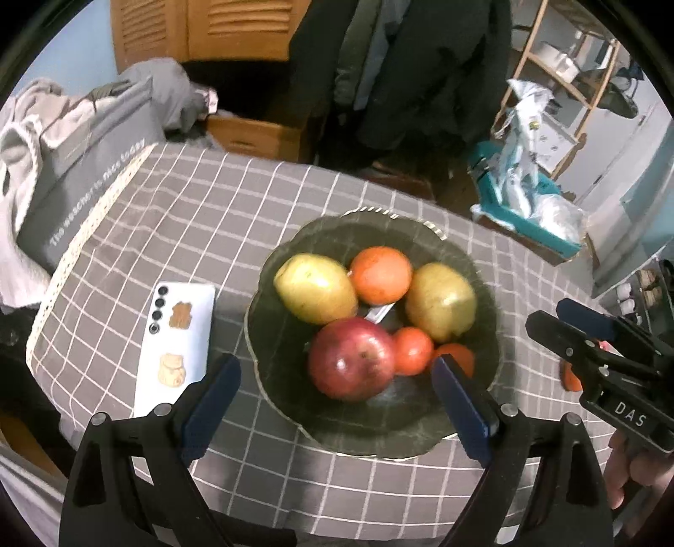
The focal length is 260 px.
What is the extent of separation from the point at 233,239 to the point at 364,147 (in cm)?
57.5

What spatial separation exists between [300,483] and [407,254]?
10.36 inches

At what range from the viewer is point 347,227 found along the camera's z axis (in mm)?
285

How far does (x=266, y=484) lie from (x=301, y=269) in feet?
0.63

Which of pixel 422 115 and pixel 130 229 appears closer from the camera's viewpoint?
pixel 130 229

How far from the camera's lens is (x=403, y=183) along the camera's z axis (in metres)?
0.70

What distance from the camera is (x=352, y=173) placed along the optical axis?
28.22 inches

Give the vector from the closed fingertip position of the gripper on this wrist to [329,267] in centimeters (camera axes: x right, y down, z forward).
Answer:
(-0.5, -4.8, 8.7)

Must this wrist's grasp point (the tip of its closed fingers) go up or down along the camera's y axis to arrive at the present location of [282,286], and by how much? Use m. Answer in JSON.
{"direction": "up", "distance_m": 0.033}

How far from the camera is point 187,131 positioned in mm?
527

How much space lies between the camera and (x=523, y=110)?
0.31 metres

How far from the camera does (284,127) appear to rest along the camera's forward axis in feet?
2.03

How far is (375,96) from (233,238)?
1.235ft

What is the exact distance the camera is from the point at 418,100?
393 mm

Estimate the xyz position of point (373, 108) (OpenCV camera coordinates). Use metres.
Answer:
(0.074, -0.337, 0.410)

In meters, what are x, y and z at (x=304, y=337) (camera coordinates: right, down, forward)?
(-0.030, 0.051, 0.242)

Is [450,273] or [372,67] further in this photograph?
[372,67]

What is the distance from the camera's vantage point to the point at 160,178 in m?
0.29

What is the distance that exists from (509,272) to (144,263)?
474 mm

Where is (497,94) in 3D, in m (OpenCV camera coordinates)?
(0.345, -0.404, 0.353)

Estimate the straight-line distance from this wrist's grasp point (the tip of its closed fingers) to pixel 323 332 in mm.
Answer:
68

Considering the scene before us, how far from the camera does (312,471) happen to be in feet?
0.59

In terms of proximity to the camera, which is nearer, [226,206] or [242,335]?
[242,335]

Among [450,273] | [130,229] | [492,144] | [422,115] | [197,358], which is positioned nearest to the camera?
[197,358]

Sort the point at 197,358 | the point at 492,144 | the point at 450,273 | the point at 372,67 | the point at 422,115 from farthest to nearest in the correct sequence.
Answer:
the point at 492,144 > the point at 422,115 > the point at 372,67 > the point at 450,273 > the point at 197,358

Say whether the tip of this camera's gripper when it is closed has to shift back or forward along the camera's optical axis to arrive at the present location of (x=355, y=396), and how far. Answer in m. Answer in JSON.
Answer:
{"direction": "forward", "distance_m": 0.050}

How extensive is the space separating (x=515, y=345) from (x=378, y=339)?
0.20 meters
